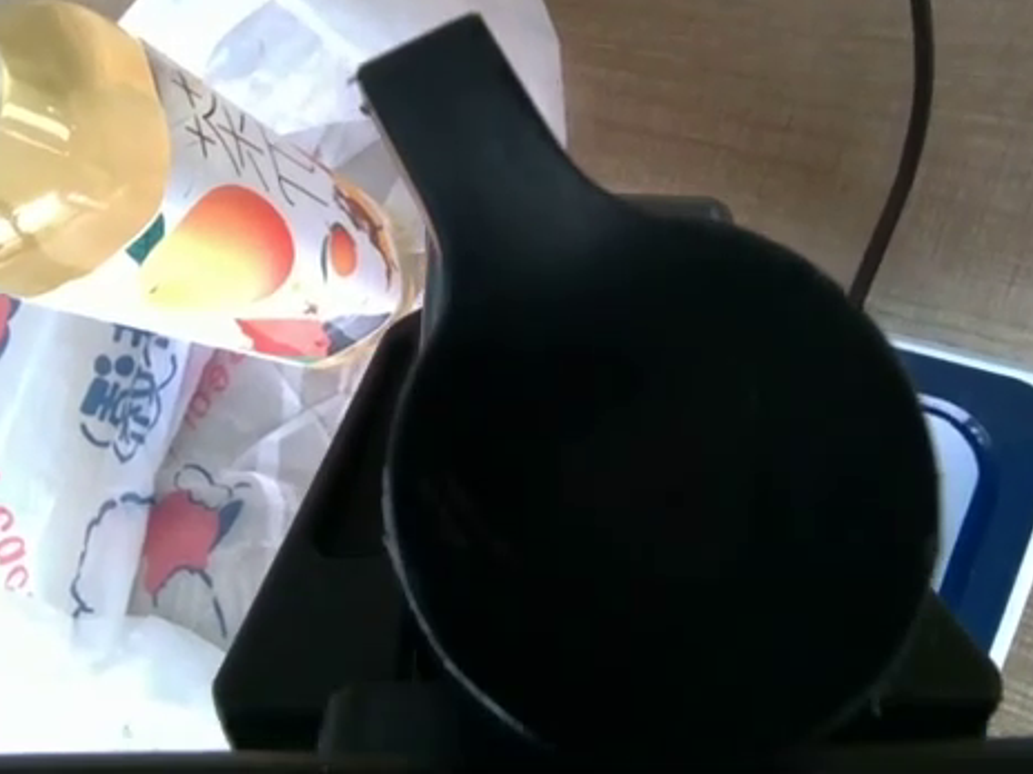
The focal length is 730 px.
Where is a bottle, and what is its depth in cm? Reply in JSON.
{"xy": [114, 199], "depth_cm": 15.1}
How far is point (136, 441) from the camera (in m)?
0.286
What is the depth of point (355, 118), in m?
0.267
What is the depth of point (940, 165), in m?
0.210
